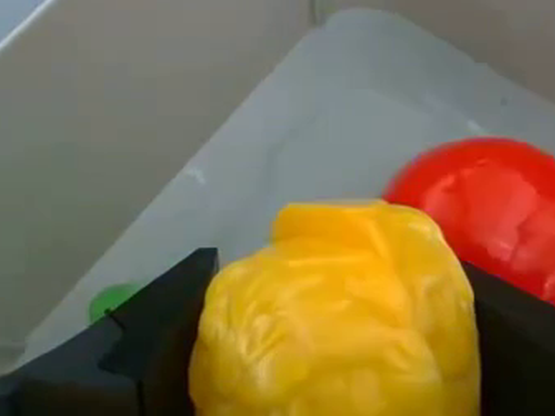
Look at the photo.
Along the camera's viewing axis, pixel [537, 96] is 17.1cm out.
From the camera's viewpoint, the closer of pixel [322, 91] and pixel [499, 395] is pixel [499, 395].
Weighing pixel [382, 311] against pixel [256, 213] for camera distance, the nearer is pixel [382, 311].
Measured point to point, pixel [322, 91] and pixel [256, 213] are 4.7cm apart.
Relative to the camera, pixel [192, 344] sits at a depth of 8.0cm.
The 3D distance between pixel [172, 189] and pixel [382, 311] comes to 11.3cm.
